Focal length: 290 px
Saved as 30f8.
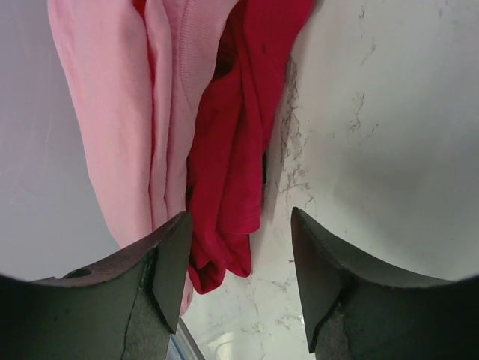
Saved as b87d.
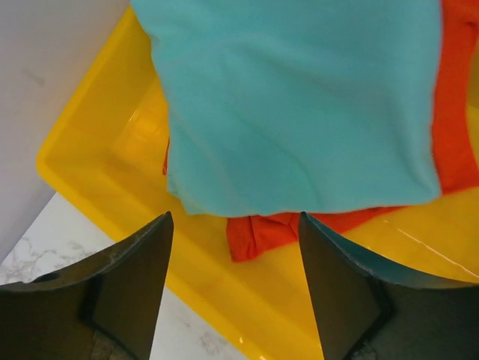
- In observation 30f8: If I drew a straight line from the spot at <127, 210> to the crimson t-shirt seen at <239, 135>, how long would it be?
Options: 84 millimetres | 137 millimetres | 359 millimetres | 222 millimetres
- 84 millimetres
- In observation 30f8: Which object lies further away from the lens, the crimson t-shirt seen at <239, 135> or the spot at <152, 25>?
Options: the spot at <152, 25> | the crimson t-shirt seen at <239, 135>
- the crimson t-shirt seen at <239, 135>
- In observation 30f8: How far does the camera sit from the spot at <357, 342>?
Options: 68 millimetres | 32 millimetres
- 68 millimetres
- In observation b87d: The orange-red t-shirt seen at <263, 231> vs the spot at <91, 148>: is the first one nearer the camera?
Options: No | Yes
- Yes
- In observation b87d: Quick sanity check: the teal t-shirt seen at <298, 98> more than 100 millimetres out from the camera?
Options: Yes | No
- Yes
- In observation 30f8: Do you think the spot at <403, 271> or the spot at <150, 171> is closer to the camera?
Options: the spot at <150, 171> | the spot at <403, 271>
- the spot at <403, 271>
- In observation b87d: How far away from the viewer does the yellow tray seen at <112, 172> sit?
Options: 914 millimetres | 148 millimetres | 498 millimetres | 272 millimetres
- 272 millimetres
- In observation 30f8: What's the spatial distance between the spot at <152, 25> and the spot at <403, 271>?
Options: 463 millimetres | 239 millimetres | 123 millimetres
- 123 millimetres
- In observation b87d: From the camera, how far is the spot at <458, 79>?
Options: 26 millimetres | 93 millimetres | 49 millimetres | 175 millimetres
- 175 millimetres
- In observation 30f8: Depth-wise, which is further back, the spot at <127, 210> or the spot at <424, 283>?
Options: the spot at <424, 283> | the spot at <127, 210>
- the spot at <127, 210>
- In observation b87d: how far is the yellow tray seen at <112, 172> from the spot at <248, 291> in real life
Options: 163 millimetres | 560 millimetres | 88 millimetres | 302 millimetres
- 163 millimetres
